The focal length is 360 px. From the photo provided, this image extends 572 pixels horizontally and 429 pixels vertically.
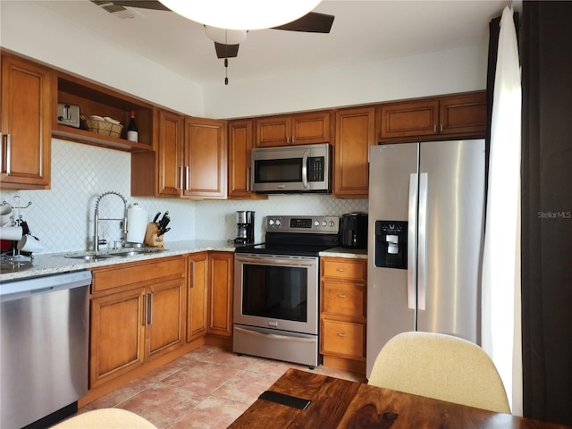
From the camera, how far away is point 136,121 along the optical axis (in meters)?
3.23

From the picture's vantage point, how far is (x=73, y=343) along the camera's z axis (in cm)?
215

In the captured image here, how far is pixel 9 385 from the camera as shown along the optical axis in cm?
184

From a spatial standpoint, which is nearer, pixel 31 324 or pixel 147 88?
pixel 31 324

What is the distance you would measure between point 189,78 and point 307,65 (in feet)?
3.81

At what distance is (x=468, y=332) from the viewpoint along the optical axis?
2344 mm

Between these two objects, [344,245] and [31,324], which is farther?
[344,245]

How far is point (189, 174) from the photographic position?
137 inches

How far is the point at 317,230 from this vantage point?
346 centimetres

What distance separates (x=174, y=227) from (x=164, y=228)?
21.3 inches

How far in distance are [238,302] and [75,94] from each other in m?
2.12

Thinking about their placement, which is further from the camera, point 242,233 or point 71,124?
point 242,233

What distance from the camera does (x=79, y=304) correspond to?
2.18m

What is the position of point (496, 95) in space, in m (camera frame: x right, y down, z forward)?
(1.20, -0.68, 2.07)

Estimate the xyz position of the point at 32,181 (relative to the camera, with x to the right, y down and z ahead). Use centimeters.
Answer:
(-156, -20, 224)

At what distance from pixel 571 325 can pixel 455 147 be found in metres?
1.35

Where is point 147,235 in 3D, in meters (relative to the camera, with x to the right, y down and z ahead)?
(-1.25, 0.19, 3.31)

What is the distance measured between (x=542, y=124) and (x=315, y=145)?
196cm

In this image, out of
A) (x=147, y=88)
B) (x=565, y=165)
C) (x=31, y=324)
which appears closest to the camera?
(x=565, y=165)

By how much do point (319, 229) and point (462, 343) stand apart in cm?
233

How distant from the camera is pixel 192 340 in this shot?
3.20 metres

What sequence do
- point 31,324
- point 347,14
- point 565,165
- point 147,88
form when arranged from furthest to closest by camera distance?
point 147,88, point 347,14, point 31,324, point 565,165

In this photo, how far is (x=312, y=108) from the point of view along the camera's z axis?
3.23 m
